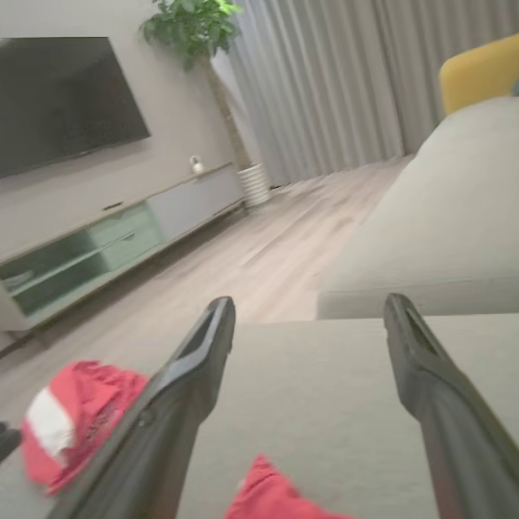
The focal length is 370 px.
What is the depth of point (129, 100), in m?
2.73
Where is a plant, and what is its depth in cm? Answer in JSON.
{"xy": [191, 26], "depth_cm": 301.8}
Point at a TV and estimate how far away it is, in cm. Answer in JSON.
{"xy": [34, 97], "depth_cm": 216.3}
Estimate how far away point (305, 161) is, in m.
4.13
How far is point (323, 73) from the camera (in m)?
3.62
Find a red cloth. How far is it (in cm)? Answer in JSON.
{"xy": [78, 408], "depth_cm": 41.1}
